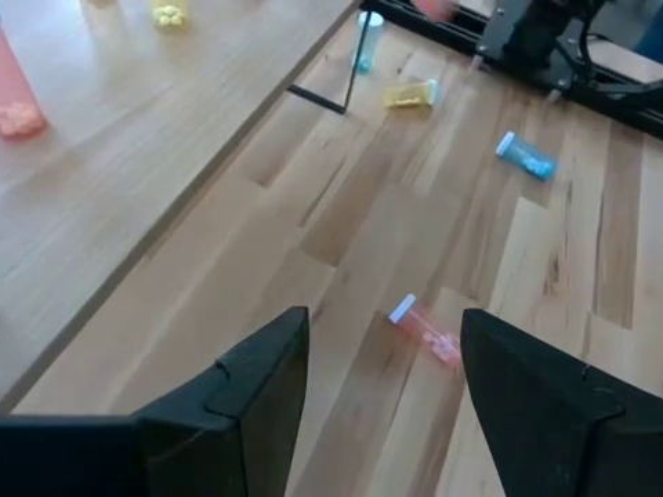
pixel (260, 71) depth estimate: 27.5 centimetres
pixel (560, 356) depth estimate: 7.7 centimetres
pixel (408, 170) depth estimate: 45.0 centimetres
